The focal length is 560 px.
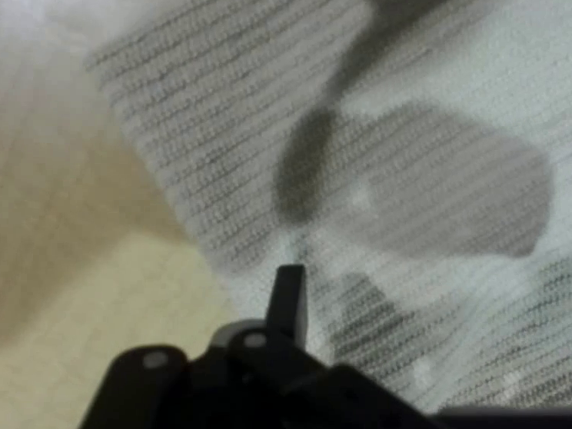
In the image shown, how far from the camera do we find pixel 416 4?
0.624ft

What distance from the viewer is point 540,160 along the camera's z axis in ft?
0.630

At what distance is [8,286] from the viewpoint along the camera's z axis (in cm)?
22.1

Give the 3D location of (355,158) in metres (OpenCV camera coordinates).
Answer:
(0.025, -0.020, 0.199)

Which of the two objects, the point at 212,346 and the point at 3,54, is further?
the point at 3,54

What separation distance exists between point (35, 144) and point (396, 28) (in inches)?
5.22

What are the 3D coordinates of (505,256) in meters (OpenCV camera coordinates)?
(0.080, 0.015, 0.197)

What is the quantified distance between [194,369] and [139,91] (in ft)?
0.394

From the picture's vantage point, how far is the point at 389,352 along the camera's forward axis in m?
0.206

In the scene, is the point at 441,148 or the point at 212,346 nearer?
the point at 212,346

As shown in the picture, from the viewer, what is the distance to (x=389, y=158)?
0.198 m

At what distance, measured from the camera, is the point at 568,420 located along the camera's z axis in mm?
89

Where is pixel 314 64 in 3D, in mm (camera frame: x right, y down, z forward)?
(10, -52, 197)

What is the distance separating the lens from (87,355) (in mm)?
222

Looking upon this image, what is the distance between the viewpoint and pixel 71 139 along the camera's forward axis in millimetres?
211

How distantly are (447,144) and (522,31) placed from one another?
0.151 feet

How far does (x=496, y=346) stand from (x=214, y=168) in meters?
0.122

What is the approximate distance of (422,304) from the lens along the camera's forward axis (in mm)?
202

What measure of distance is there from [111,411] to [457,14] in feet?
0.533

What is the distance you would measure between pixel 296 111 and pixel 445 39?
0.057 meters

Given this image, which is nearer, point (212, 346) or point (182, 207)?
point (212, 346)
